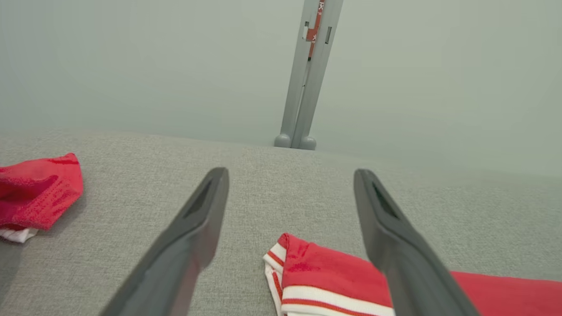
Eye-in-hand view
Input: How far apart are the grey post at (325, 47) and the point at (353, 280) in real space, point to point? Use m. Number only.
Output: 0.551
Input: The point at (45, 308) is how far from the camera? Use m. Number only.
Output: 0.182
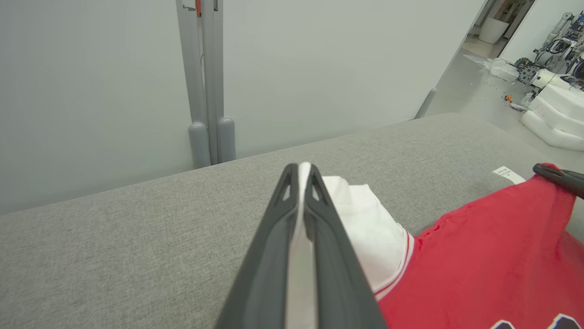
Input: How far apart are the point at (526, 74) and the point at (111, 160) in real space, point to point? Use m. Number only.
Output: 4.468
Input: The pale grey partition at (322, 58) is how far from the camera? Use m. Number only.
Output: 0.584
